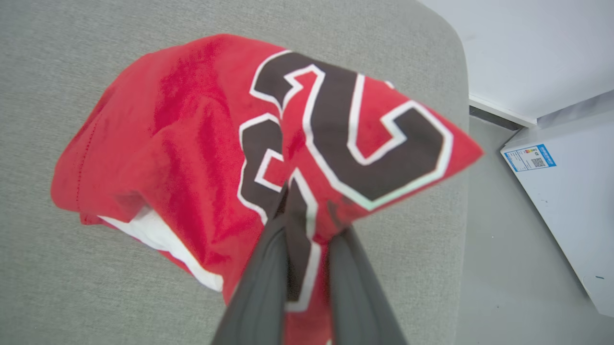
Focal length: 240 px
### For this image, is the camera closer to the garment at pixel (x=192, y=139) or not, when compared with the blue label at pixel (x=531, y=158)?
yes

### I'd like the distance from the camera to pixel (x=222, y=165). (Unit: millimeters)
135 millimeters from the camera.

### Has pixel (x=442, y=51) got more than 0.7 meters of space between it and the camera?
no

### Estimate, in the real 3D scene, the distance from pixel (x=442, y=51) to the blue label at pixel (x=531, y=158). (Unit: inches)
Roughly 23.5 inches in a straight line.

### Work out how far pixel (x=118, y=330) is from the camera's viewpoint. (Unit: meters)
Its depth is about 0.166 meters.

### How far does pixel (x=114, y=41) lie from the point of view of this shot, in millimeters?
It's about 195 millimeters away.

